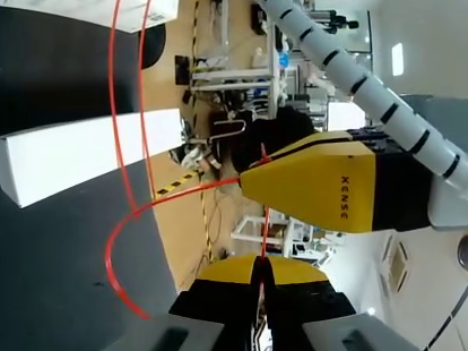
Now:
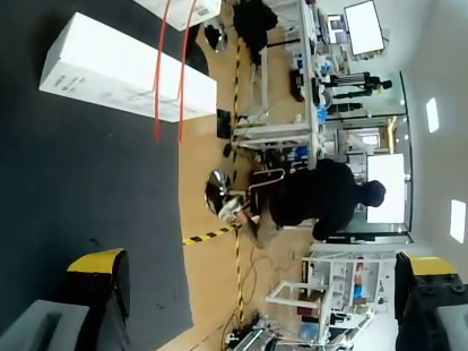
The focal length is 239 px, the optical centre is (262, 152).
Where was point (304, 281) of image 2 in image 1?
[266, 214]
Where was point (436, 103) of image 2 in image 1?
[403, 49]
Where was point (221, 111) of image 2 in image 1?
[178, 57]
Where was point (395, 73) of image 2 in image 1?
[362, 11]
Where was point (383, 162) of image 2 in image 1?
[344, 109]
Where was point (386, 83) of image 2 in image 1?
[352, 23]
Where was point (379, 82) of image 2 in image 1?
[345, 21]
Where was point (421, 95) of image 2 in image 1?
[387, 38]
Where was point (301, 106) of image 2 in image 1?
[262, 42]
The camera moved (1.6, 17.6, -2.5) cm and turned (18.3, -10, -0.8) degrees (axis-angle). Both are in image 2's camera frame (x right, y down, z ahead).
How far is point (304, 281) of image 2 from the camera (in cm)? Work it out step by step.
In image 1: (266, 214)
Lens distortion: too large to triangulate
Depth by eye: about 396.7 cm
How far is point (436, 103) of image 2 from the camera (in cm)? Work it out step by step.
In image 1: (403, 49)
Lens distortion: too large to triangulate
Depth by eye: about 333.4 cm
